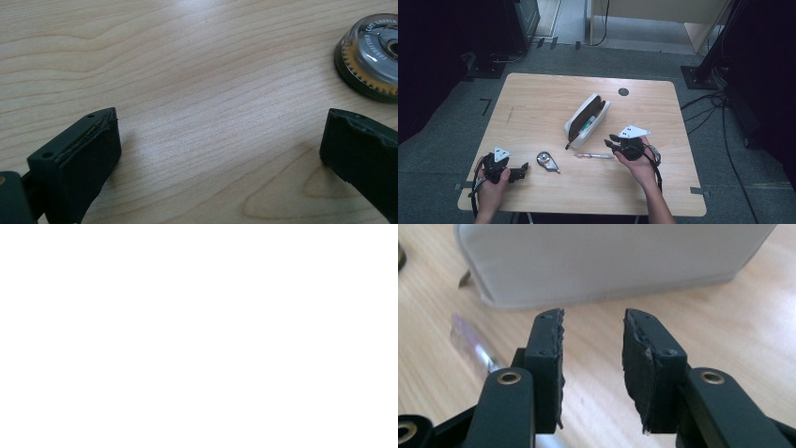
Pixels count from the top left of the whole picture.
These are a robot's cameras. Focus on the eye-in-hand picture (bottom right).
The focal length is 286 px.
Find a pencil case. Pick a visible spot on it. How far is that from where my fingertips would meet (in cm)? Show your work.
Where the fingertips would meet: pixel (592, 331), depth ≈ 11.2 cm
Pencil case: pixel (621, 231), depth ≈ 16.2 cm
Ahead = object depth - fingertip depth = 16.2 - 11.2 = 5.0 cm
Right of the fingertips ≈ 2.0 cm
Down from the fingertips ≈ -5.5 cm
Distance = √(ahead² + right² + down²) = √(5.0² + 2.0² + (-5.5)²) = 7.7 cm
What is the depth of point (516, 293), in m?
0.199
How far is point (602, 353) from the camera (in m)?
0.196
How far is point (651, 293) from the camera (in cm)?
22.7
